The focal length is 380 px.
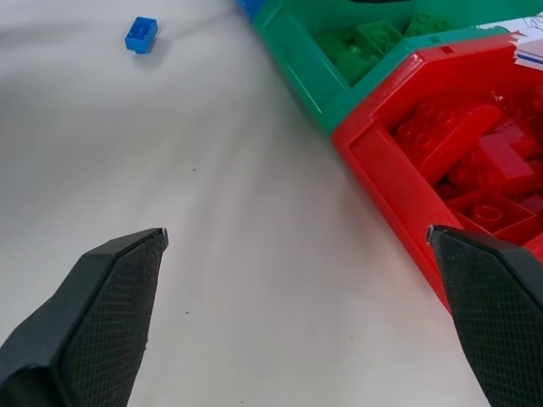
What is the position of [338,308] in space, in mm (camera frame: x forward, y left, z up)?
(196, -35, -54)

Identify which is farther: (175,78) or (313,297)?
(175,78)

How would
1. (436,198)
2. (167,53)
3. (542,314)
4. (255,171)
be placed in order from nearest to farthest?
(542,314), (436,198), (255,171), (167,53)

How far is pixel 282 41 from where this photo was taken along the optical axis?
268 millimetres

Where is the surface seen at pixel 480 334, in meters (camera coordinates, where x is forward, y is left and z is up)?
(0.076, -0.043, -0.027)

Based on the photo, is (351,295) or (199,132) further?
(199,132)

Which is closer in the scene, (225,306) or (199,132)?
(225,306)

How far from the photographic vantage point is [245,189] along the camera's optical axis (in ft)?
0.778

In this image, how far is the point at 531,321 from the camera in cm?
6.2

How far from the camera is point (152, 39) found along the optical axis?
30.4cm

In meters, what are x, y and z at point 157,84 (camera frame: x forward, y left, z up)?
(0.286, 0.084, 0.088)

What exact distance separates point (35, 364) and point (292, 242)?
169 millimetres

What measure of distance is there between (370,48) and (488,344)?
0.844 ft

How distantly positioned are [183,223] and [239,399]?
0.326 feet

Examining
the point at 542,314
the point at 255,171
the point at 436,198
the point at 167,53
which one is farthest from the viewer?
the point at 167,53

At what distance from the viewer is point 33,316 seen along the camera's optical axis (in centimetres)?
6.1

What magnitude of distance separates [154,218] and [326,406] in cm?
13.5

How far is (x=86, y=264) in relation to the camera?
0.072 m

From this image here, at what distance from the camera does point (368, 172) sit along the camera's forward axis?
213mm

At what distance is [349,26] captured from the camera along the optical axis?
30.2 centimetres

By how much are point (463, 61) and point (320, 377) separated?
0.600ft

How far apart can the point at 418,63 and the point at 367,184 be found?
0.223 feet

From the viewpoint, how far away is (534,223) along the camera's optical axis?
7.37 inches
